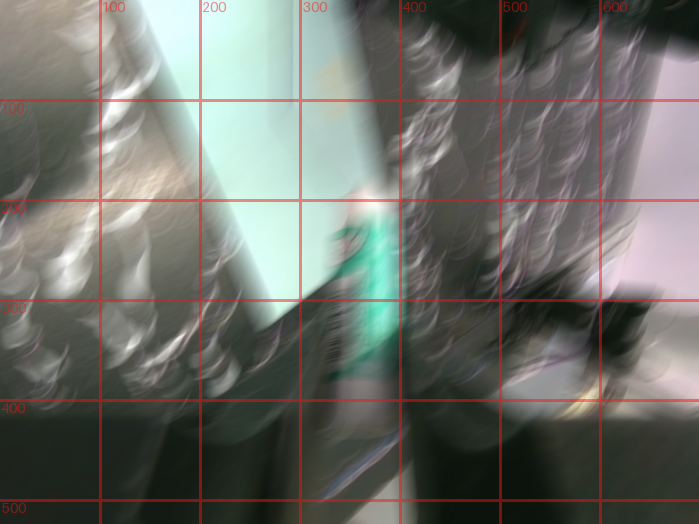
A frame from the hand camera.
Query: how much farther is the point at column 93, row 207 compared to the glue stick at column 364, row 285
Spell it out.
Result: Seven centimetres.
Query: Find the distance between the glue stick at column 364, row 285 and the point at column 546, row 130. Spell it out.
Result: Forty-one centimetres.
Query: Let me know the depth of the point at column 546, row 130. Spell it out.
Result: Forty-six centimetres.
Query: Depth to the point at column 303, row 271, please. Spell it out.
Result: Twenty-nine centimetres.
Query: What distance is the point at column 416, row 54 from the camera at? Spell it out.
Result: Thirty centimetres.
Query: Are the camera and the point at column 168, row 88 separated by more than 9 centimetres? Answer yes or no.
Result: Yes.
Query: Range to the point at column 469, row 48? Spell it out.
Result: Twenty-three centimetres.
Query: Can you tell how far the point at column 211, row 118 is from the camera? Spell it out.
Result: Twenty-two centimetres.
